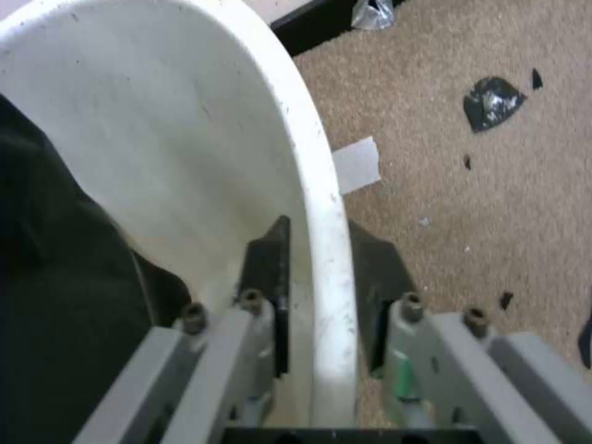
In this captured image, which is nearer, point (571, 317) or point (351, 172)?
point (571, 317)

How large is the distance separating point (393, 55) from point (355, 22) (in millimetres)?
70

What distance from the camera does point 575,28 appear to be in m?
0.330

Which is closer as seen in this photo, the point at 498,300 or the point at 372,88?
the point at 498,300

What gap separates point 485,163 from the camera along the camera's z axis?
1.049 feet

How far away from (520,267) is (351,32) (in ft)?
1.017

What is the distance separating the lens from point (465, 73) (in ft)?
1.168

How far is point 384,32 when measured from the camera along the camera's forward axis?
0.411 meters

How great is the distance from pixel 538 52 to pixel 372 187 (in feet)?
0.709

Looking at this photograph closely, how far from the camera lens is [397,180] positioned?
1.141ft

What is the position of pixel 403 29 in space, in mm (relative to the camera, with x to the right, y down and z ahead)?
(146, -195, 402)

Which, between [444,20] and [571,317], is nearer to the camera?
[571,317]

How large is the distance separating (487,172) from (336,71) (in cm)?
21.6

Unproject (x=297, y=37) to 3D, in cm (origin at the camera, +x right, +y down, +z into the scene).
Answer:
(0.4, -20.2, 43.6)

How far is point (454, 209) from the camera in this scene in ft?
1.040

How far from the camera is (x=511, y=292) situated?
0.920 feet

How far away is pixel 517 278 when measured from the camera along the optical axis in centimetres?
28.2

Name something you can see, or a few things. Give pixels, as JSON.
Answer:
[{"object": "bag", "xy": [37, 259]}]
